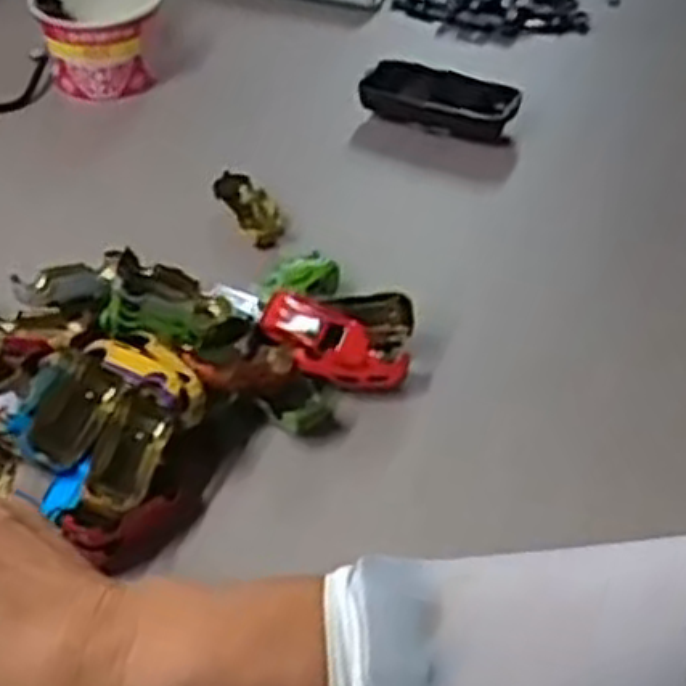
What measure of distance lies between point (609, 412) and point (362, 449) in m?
0.20

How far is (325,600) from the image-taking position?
0.40 meters

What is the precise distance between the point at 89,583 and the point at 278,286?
10.68 inches

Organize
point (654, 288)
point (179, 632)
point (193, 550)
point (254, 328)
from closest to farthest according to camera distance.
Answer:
1. point (179, 632)
2. point (193, 550)
3. point (254, 328)
4. point (654, 288)

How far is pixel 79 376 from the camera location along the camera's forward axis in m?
0.54

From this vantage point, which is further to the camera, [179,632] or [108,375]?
[108,375]

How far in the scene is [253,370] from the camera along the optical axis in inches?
22.63

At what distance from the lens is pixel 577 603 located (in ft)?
1.30

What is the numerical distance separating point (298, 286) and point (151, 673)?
29.9 centimetres

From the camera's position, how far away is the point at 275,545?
551 millimetres

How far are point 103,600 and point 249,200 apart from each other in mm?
387

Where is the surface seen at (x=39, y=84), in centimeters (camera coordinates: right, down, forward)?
(-22.8, -19.2, 84.0)

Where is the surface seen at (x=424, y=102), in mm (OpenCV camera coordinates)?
(53, -157, 758)

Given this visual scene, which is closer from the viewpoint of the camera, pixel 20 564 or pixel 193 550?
pixel 20 564

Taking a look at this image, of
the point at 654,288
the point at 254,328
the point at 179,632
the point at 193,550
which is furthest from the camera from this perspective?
the point at 654,288

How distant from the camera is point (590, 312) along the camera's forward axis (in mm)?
711

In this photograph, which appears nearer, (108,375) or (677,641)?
(677,641)

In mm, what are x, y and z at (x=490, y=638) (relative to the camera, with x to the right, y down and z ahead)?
(52, 105, 389)

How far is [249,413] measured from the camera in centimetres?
57.0

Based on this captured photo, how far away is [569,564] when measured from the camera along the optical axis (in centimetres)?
40.8

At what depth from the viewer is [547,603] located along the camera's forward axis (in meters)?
0.40

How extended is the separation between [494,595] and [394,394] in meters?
0.21

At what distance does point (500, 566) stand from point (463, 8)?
56.2cm
